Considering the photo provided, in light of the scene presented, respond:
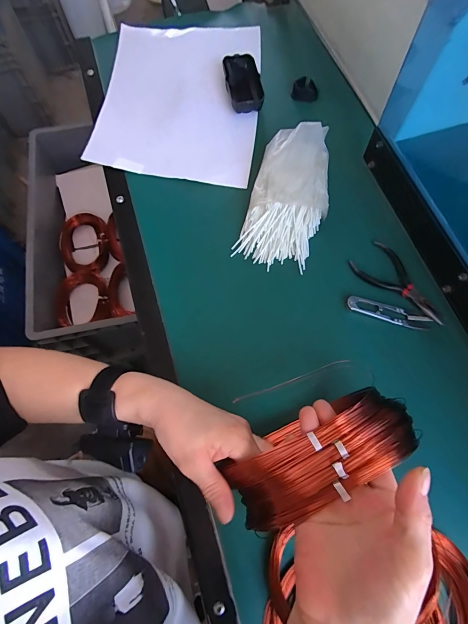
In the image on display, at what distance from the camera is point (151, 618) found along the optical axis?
0.696ft

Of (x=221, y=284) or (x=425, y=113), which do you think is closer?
(x=221, y=284)

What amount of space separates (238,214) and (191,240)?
0.074 meters

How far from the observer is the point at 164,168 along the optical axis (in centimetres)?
49.5

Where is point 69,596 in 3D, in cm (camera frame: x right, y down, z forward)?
(-10.1, 17.6, 18.1)

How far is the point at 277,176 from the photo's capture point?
43.0cm

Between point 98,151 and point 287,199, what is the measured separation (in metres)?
0.302

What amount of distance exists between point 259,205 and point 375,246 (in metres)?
0.165

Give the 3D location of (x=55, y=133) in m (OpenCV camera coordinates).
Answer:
(-0.500, -0.493, 0.899)

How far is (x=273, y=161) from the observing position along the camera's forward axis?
17.25 inches

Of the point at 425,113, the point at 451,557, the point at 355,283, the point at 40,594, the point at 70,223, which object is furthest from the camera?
the point at 70,223

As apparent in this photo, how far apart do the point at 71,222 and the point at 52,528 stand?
2.783 ft

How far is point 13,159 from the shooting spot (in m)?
1.583

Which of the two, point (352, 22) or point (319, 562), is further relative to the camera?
point (352, 22)

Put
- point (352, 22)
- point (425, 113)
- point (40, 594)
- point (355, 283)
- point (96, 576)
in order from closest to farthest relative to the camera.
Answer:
point (40, 594), point (96, 576), point (355, 283), point (425, 113), point (352, 22)

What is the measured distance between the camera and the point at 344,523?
0.681 ft

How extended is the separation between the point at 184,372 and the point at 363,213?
331mm

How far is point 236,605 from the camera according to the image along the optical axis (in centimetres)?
27.6

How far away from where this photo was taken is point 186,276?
1.394ft

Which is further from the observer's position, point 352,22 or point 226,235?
point 352,22

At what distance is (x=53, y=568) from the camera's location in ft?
0.592

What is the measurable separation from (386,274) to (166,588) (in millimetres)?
415

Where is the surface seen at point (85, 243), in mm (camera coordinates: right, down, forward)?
(-416, -188, 881)
